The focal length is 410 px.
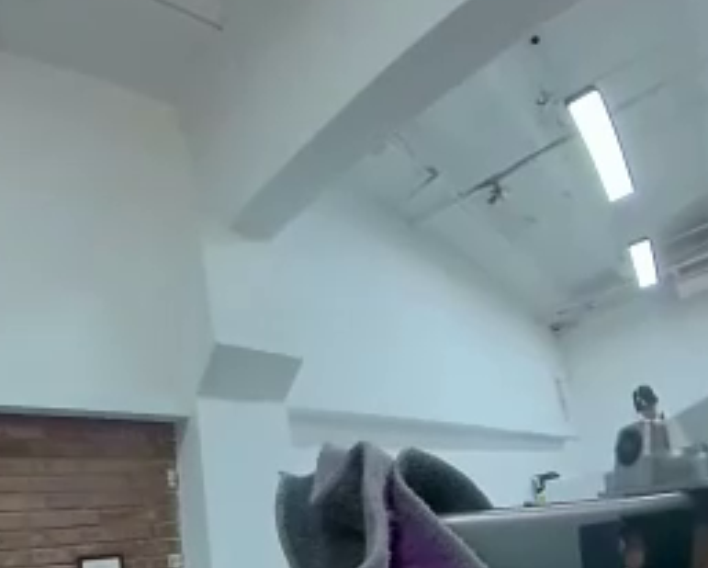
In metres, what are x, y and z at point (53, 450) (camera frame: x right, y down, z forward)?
(-0.940, 0.483, 1.012)

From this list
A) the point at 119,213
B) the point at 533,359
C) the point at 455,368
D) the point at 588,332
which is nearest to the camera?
the point at 119,213

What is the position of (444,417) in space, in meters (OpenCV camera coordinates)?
(0.621, 0.834, 2.715)

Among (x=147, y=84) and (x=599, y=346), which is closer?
(x=147, y=84)

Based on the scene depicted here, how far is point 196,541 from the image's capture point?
44.44 inches

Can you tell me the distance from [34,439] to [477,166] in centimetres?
323.9

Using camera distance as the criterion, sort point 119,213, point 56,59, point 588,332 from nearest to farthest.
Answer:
point 119,213 → point 56,59 → point 588,332

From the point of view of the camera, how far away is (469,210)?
3.766 m

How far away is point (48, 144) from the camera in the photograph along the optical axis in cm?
146.8

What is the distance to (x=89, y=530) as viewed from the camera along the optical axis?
961 mm

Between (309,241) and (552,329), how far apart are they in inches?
181.48

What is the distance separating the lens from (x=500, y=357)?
4.095m

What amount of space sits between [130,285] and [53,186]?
20.22 inches

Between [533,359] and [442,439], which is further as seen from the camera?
[533,359]

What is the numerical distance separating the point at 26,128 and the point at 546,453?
5443mm

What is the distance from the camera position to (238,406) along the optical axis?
1451mm

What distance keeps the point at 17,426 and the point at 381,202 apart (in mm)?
2914

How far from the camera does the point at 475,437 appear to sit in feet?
10.569

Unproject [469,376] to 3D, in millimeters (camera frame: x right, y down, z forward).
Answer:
(920, 678, 3328)

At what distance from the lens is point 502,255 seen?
4471 millimetres

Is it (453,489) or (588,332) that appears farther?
(588,332)

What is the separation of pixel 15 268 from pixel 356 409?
5.318ft

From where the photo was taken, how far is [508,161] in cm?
328.9
